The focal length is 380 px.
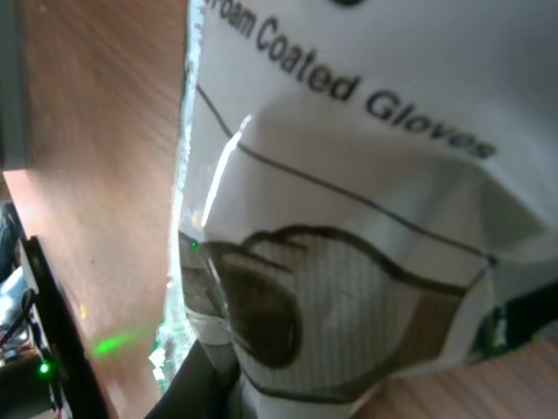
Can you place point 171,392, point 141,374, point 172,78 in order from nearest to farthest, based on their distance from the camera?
point 171,392 → point 172,78 → point 141,374

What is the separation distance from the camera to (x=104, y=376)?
1.133 feet

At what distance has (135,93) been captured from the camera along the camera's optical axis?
0.197 metres

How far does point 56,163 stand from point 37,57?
0.101 m

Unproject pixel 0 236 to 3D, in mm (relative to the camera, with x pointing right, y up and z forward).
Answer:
(-1243, -123, 1559)

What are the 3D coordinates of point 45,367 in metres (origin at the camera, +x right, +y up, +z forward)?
(-0.245, -0.166, 0.373)

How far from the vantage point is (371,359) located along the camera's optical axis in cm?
7.2

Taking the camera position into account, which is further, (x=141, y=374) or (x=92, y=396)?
(x=92, y=396)

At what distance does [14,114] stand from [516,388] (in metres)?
0.510

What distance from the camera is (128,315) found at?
26.4 centimetres

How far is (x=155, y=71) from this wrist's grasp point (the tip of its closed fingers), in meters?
0.140

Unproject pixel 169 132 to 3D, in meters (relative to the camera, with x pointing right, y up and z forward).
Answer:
(-0.053, 0.037, 0.176)

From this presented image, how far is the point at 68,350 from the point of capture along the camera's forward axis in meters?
0.401

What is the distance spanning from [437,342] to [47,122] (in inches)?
15.58

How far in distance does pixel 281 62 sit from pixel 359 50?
0.015 m

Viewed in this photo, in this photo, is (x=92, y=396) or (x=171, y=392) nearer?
(x=171, y=392)

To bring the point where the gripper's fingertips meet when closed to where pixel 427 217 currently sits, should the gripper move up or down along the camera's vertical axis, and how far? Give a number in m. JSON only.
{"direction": "up", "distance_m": 0.033}

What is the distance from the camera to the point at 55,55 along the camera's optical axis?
0.293 meters

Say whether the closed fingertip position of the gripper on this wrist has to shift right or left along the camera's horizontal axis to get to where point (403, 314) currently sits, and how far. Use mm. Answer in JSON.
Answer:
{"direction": "right", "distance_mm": 32}

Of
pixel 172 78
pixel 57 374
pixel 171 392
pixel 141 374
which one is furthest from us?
pixel 57 374

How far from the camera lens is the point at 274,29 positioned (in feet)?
0.244

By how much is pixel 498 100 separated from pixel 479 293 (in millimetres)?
32

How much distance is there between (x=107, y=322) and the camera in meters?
0.305

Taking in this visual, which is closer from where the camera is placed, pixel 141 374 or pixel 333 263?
pixel 333 263

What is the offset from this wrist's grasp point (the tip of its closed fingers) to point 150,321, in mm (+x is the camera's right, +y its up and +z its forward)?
(-72, -37, 138)

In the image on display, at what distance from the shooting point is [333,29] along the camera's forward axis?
2.73 inches

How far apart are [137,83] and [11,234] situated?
1798mm
